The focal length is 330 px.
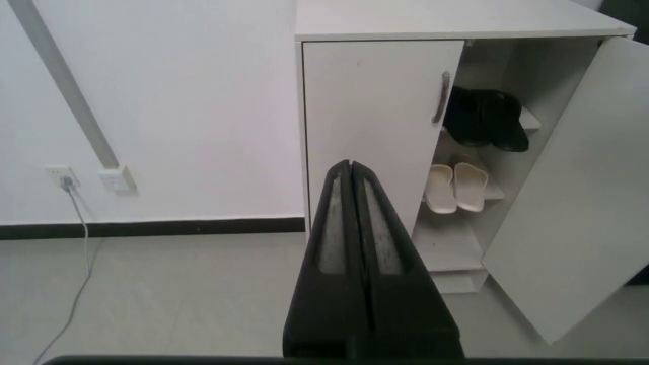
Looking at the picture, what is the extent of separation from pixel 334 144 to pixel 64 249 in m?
1.010

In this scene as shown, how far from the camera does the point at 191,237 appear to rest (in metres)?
1.074

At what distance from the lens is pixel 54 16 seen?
653 millimetres

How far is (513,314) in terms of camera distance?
2.961ft

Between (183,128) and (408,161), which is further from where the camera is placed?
(183,128)

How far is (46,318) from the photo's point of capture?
89.2cm

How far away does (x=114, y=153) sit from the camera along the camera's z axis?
0.866 m

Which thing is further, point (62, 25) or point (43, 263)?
point (43, 263)

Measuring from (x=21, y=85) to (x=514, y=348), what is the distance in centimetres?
132.7

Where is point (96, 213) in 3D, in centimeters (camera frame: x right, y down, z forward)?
(-69.6, 8.3, 101.2)

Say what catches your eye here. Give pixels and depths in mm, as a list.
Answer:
- black slippers [487,110]: 634 mm

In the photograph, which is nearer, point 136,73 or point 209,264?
point 136,73

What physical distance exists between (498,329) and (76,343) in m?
1.092

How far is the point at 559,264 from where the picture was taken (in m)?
0.633

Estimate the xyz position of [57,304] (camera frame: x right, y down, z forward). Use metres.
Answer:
(-0.744, 0.330, 0.920)

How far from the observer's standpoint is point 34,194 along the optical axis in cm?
95.7

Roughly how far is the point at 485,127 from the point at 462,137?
0.187 feet

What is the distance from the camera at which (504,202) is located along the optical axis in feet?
2.512
